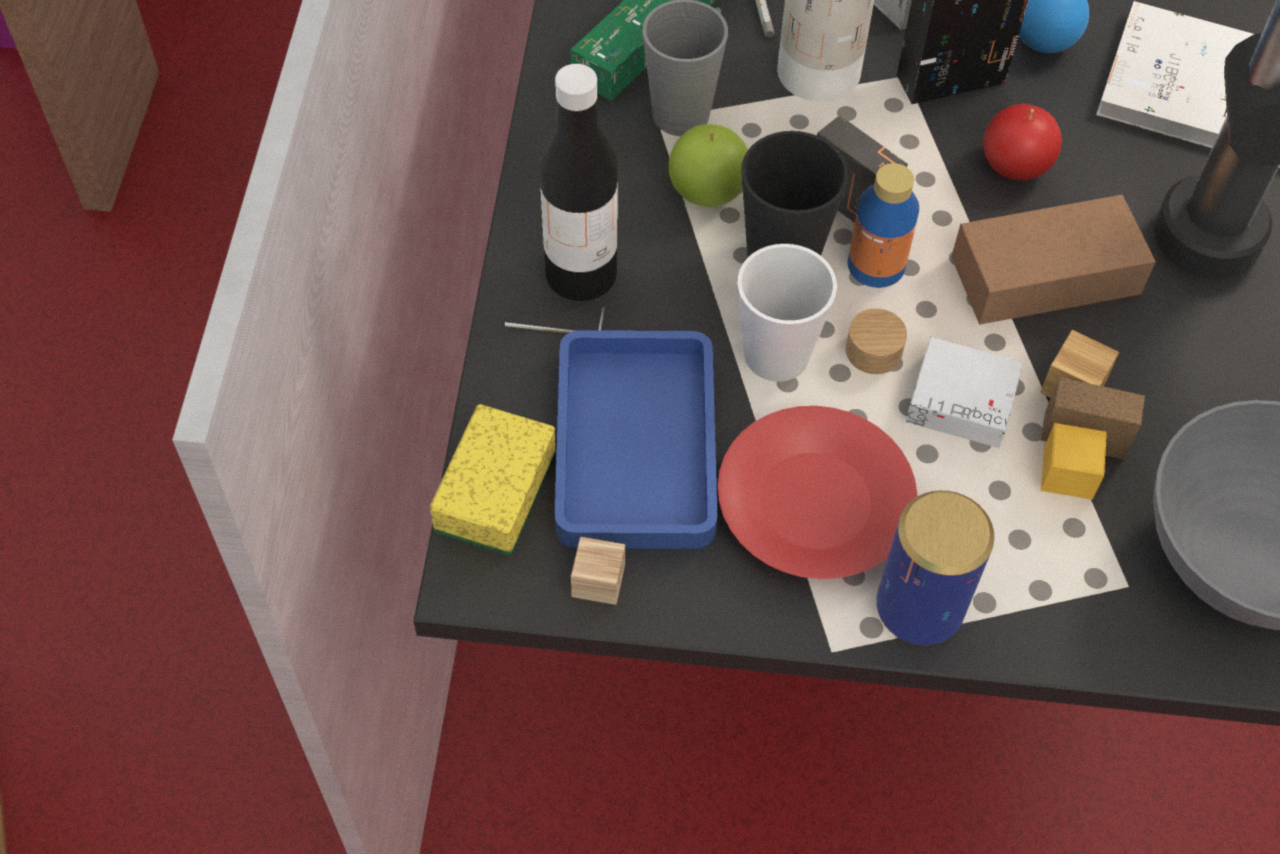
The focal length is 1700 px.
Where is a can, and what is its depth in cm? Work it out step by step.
Pixel: (934, 566)
Endpoints: (889, 553), (978, 582)
Apparent span = sqrt((978 - 889)^2 + (582 - 553)^2) = 94 px
Real span ≈ 6.4 cm
Depth = focal length * real span / apparent span = 1700 * 6.4 / 94 = 115.7 cm
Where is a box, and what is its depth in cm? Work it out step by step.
Pixel: (1096, 413)
Endpoints: (1047, 408), (1139, 428)
Apparent span = sqrt((1139 - 1047)^2 + (428 - 408)^2) = 94 px
Real span ≈ 7.0 cm
Depth = focal length * real span / apparent span = 1700 * 7.0 / 94 = 126.6 cm
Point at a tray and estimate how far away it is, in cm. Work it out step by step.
Pixel: (636, 439)
Endpoints: (557, 438), (714, 440)
Apparent span = sqrt((714 - 557)^2 + (440 - 438)^2) = 157 px
Real span ≈ 12.1 cm
Depth = focal length * real span / apparent span = 1700 * 12.1 / 157 = 131.0 cm
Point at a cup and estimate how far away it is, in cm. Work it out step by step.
Pixel: (791, 185)
Endpoints: (793, 131), (796, 244)
Apparent span = sqrt((796 - 793)^2 + (244 - 131)^2) = 113 px
Real span ≈ 9.4 cm
Depth = focal length * real span / apparent span = 1700 * 9.4 / 113 = 141.4 cm
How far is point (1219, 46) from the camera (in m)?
1.546
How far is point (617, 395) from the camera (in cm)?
135.7
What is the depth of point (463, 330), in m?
2.028
